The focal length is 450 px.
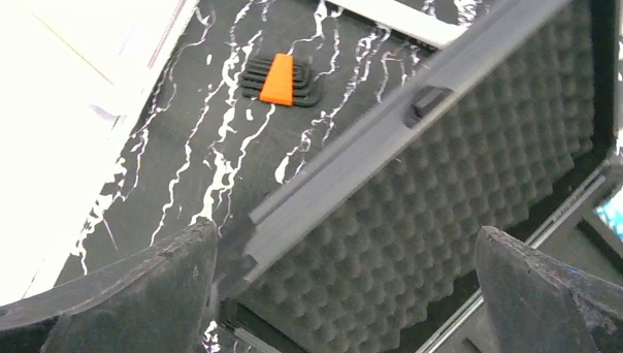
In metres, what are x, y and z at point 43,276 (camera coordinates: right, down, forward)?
(-0.247, 0.093, 0.433)

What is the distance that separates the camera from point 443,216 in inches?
13.20

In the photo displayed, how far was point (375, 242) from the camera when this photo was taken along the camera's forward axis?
1.009ft

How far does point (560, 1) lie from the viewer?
0.836 ft

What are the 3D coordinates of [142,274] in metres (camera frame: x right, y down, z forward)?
(-0.037, 0.021, 0.101)

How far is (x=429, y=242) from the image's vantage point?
0.342 m

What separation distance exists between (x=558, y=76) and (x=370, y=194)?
18.3 cm

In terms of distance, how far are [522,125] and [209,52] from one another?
305mm

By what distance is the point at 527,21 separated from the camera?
0.841ft

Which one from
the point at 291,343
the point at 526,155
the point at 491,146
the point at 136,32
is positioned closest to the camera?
the point at 291,343

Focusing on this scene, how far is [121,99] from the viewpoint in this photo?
0.405 m

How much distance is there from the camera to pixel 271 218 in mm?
253

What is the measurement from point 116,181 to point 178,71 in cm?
12.3

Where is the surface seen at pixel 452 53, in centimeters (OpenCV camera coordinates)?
(8.7, -7.6, 26.7)

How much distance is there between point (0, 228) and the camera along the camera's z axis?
379 millimetres

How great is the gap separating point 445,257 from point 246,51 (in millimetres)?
280

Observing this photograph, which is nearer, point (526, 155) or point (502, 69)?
point (502, 69)

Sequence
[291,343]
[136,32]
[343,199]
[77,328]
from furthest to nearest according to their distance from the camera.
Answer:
1. [136,32]
2. [291,343]
3. [343,199]
4. [77,328]

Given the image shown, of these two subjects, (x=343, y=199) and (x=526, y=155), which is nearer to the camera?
(x=343, y=199)

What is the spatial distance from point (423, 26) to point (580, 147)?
0.633ft

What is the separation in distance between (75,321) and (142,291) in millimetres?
22

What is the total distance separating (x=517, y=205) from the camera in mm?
382

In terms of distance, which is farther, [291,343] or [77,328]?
[291,343]
